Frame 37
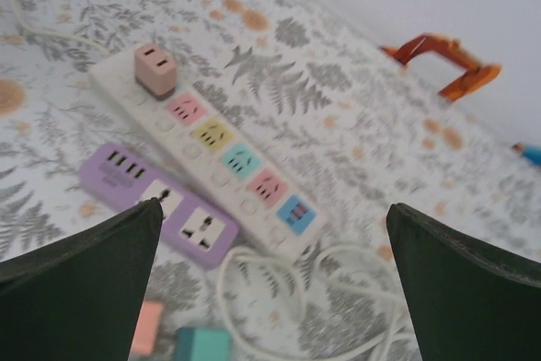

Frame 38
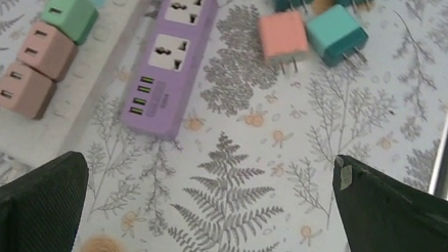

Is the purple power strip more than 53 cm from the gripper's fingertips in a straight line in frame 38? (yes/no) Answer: no
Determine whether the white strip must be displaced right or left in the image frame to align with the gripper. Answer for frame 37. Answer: right
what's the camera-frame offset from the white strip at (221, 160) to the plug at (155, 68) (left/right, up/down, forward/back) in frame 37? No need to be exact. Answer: 6 cm to the left; 9 cm up; 3 cm back
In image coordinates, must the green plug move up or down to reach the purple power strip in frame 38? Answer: down
